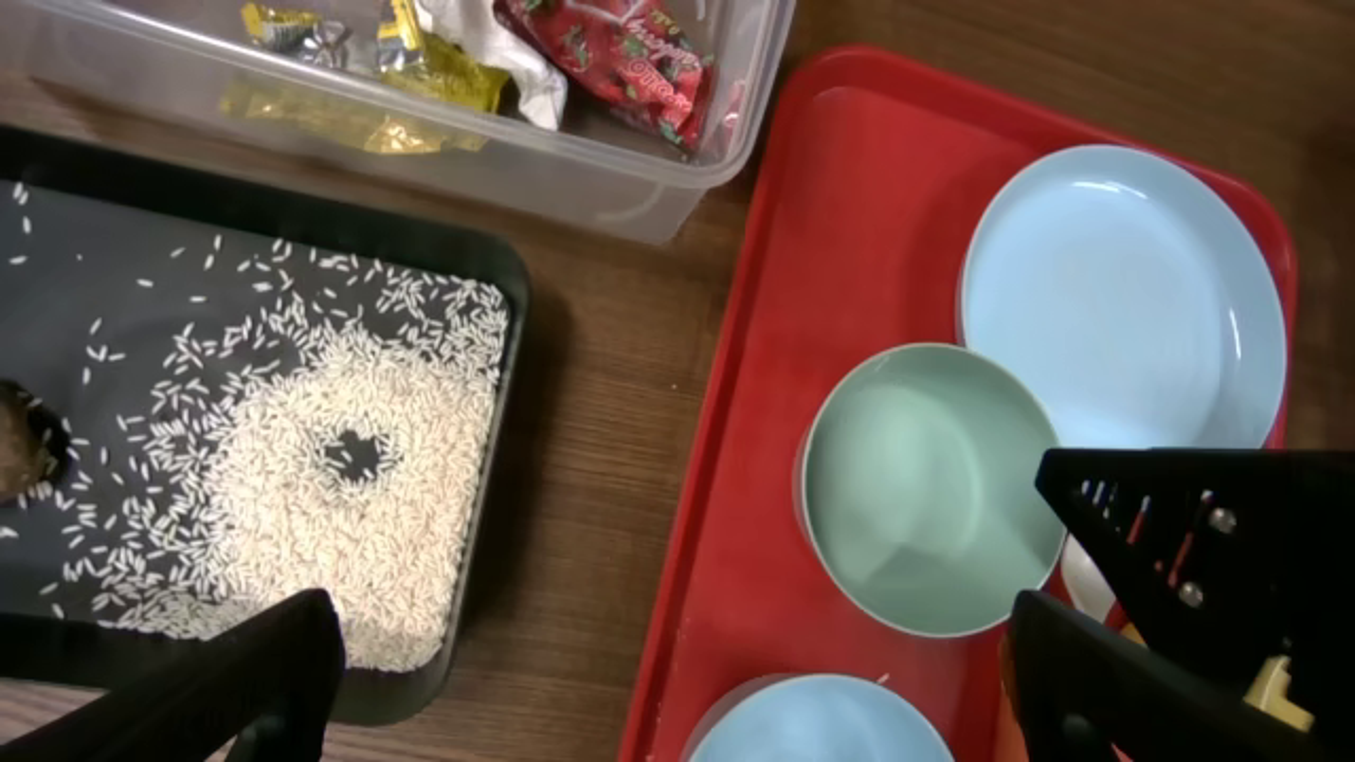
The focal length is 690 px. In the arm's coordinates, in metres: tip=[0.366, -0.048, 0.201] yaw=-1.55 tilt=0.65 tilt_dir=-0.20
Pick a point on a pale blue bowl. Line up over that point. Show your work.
Pale blue bowl: pixel (816, 718)
Where the gripper would land: (592, 542)
Offset right in the picture ≈ 0.098 m
Offset up in the picture ≈ -0.075 m
Picture right, in the arm's axes = (cos(yaw), sin(yaw)) = (cos(-1.55), sin(-1.55)) = (0.021, -1.000)
Picture up, in the arm's axes = (-sin(yaw), cos(yaw)) = (1.000, 0.021)
Move = offset right × picture right + offset up × picture up = 0.098 × (0.021, -1.000) + (-0.075) × (1.000, 0.021) = (-0.073, -0.100) m
Target = tip + move = (0.366, -0.048) + (-0.073, -0.100) = (0.293, -0.148) m
Length of the move = √((-0.073)² + (-0.100)²) = 0.124 m
Lined up before moving (within 0.02 m)? 0.124 ≥ 0.02, so no
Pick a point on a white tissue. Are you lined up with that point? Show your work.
White tissue: pixel (481, 39)
Where the gripper would land: (592, 542)
Offset right in the picture ≈ -0.056 m
Offset up in the picture ≈ 0.205 m
Picture right, in the arm's axes = (cos(yaw), sin(yaw)) = (cos(-1.55), sin(-1.55)) = (0.021, -1.000)
Picture up, in the arm's axes = (-sin(yaw), cos(yaw)) = (1.000, 0.021)
Move = offset right × picture right + offset up × picture up = -0.056 × (0.021, -1.000) + 0.205 × (1.000, 0.021) = (0.204, 0.060) m
Target = tip + move = (0.366, -0.048) + (0.204, 0.060) = (0.570, 0.012) m
Length of the move = √(0.204² + 0.060²) = 0.213 m
Lined up (within 0.02 m)? 0.213 ≥ 0.02, so no
